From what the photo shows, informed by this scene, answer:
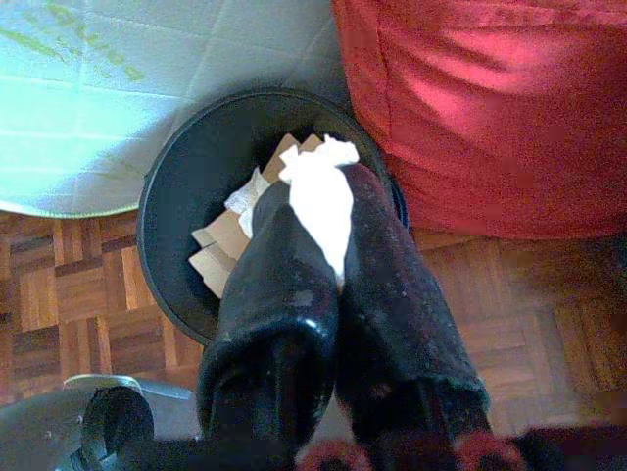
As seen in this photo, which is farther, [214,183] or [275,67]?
[214,183]

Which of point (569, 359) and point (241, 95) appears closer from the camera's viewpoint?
point (241, 95)

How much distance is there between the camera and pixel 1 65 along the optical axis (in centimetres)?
35.8

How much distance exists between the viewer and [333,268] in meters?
0.060

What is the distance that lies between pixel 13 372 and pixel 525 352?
3.326 feet

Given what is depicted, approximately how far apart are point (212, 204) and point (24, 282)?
1.981ft

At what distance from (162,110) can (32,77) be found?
0.430 feet

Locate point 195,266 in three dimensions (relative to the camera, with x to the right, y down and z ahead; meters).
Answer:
(-0.152, 0.046, 0.508)

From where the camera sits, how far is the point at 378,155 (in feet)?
1.316

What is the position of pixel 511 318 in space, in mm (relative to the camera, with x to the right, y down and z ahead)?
(299, 133, 594)

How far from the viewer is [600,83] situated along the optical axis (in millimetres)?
268

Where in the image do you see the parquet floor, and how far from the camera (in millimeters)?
(59, 285), 840 millimeters

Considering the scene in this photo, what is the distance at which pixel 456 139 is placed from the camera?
13.79 inches

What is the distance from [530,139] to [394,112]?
0.384 feet

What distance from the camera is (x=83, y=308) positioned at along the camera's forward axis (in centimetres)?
81.3

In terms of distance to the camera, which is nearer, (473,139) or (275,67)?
(473,139)

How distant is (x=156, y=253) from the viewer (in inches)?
18.24

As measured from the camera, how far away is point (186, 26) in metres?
0.362
